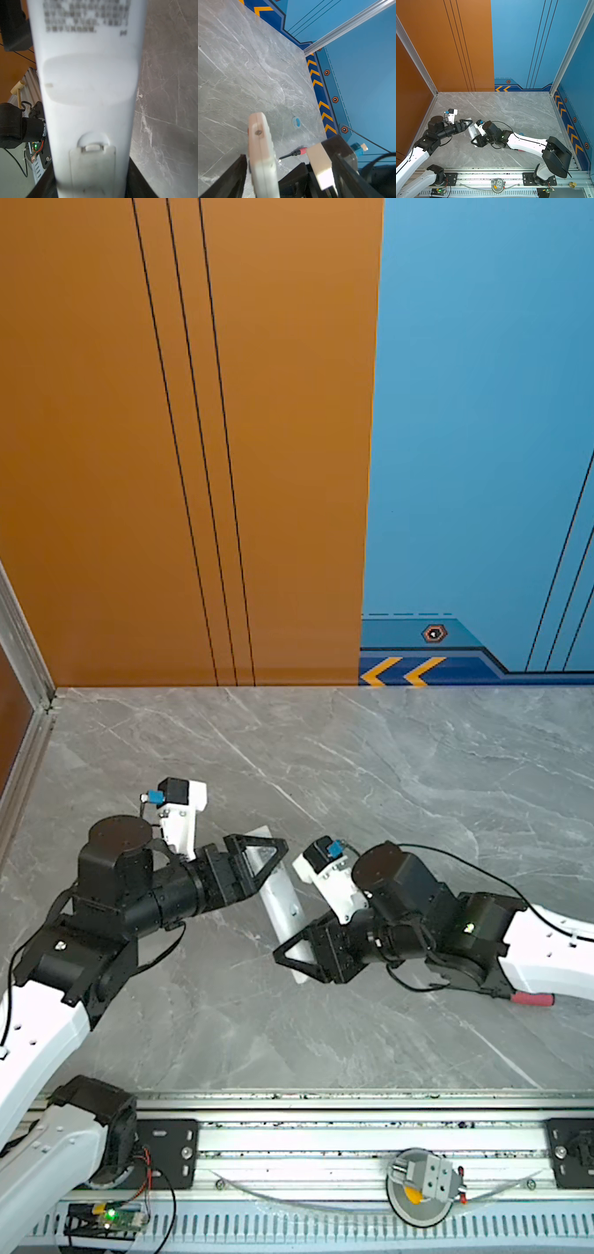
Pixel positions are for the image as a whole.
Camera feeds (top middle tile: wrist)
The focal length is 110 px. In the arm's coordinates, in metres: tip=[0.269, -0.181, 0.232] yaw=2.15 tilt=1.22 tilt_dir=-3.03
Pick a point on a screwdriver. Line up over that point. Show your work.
Screwdriver: pixel (294, 152)
Where the gripper would land: (198, 165)
Error right in the image ≈ 0.295 m
Error up in the image ≈ 0.039 m
Image right, in the arm's axes = (cos(yaw), sin(yaw)) = (cos(2.15), sin(2.15)) = (-0.547, 0.837)
Image up, in the arm's axes = (-sin(yaw), cos(yaw)) = (-0.837, -0.547)
Move = error right × image right + error up × image up = 0.295 × (-0.547, 0.837) + 0.039 × (-0.837, -0.547) = (-0.194, 0.226) m
Goal = tip + move = (0.269, -0.181) + (-0.194, 0.226) = (0.075, 0.045) m
Distance to move = √((-0.194)² + 0.226²) = 0.298 m
Already lined up (within 0.02 m)? 0.298 ≥ 0.02, so no
